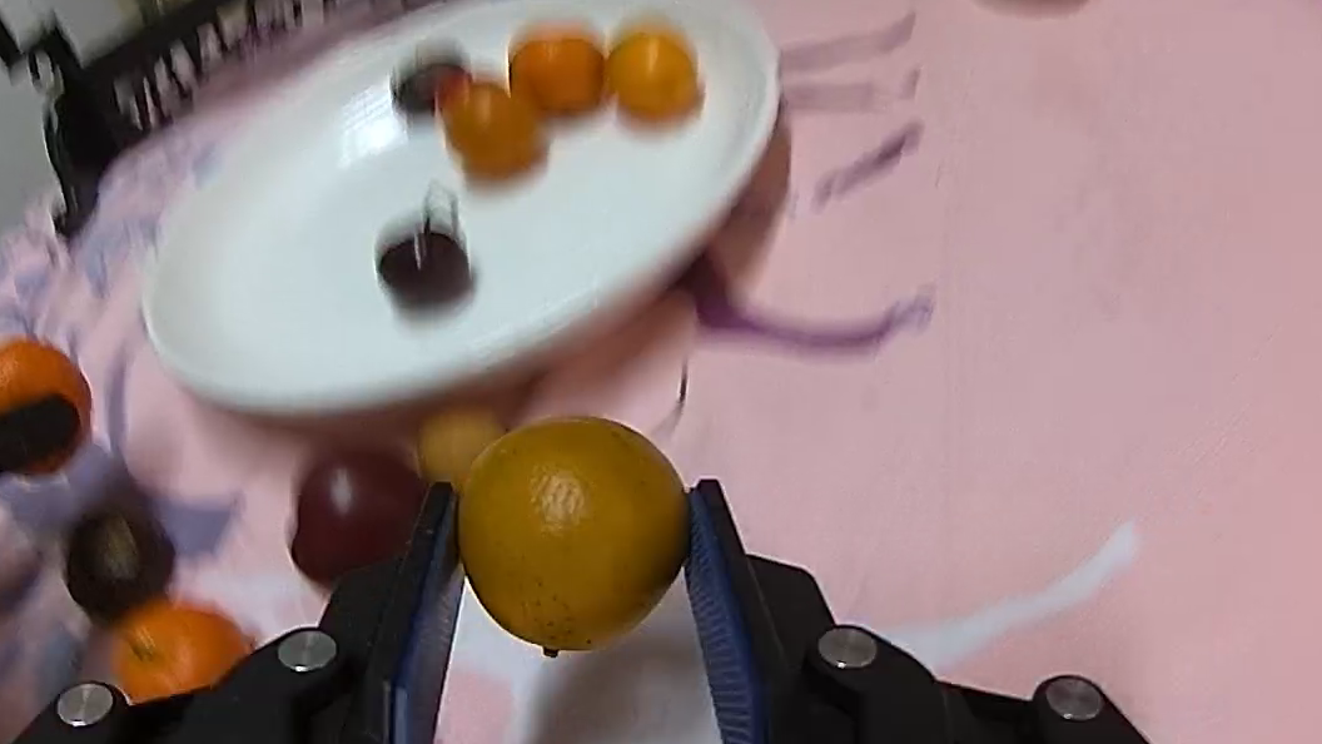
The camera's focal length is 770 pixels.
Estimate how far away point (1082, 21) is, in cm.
26.5
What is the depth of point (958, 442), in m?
0.165
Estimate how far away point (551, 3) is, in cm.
35.2
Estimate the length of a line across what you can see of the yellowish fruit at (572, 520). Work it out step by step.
Real size ≈ 3.6 cm
Opposite edges: (572, 418), (572, 649)
Apparent size = 649 - 418 = 231 px
